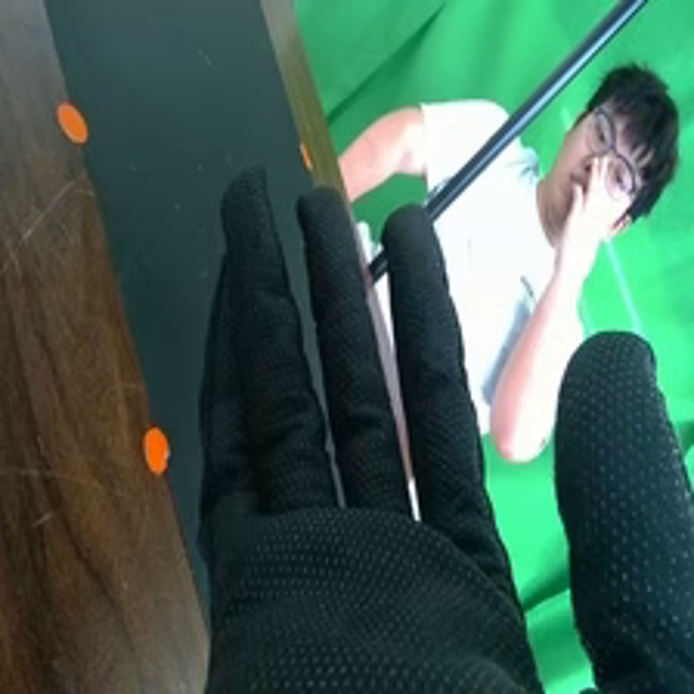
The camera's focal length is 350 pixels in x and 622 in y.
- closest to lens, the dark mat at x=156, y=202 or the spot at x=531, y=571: the dark mat at x=156, y=202
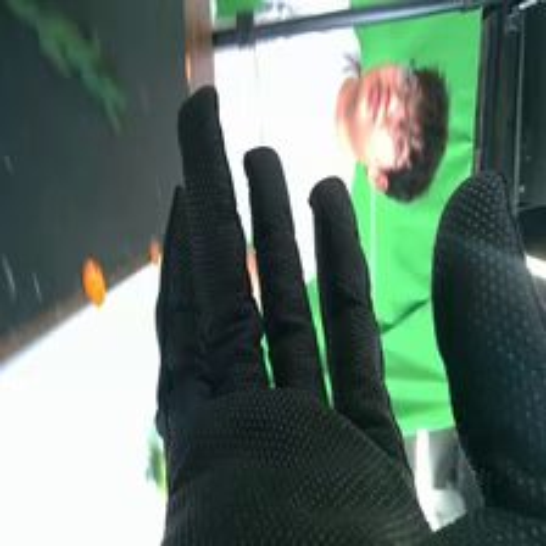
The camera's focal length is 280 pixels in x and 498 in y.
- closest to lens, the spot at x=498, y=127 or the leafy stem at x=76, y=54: the leafy stem at x=76, y=54
